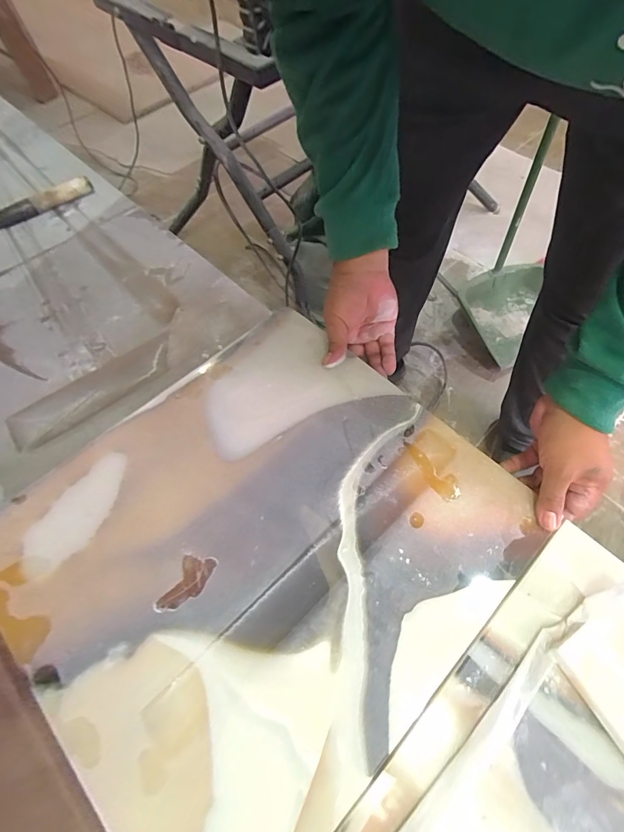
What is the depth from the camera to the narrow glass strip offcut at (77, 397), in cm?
53.2
